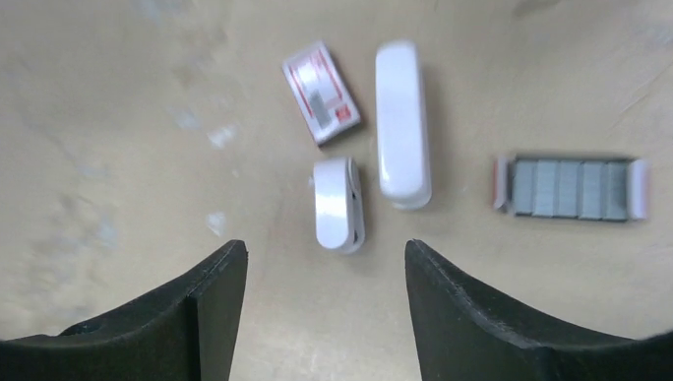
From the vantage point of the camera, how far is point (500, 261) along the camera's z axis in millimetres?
279

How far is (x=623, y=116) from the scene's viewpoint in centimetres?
27.1

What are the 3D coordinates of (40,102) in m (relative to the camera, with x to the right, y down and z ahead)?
(-0.288, -0.085, 0.411)

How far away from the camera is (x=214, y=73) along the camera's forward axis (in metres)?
0.36

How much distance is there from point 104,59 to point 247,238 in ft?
0.74

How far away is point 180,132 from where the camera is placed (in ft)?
1.18

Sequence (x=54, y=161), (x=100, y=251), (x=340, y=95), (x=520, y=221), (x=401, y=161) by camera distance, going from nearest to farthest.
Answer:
1. (x=401, y=161)
2. (x=520, y=221)
3. (x=340, y=95)
4. (x=100, y=251)
5. (x=54, y=161)

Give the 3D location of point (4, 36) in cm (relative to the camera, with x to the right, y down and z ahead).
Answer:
(-34.4, -15.9, 43.8)

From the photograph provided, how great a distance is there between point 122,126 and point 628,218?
0.39 meters

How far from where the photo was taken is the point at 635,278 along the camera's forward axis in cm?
25.7

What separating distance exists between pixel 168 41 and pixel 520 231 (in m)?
0.33

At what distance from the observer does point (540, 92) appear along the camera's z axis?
0.941ft

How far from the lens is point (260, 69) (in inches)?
13.68

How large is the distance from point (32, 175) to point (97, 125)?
3.42 inches

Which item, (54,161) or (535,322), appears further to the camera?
(54,161)

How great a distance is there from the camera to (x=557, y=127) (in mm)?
281

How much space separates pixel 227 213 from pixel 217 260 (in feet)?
0.74

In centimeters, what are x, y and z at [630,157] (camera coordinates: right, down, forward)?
(18.3, -2.1, 26.7)

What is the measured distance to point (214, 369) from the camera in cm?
10.7

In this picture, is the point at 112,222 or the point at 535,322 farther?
the point at 112,222

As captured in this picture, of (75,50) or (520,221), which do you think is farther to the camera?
(75,50)

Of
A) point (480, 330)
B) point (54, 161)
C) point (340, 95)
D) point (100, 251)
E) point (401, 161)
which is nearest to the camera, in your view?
point (480, 330)

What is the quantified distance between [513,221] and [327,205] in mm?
122
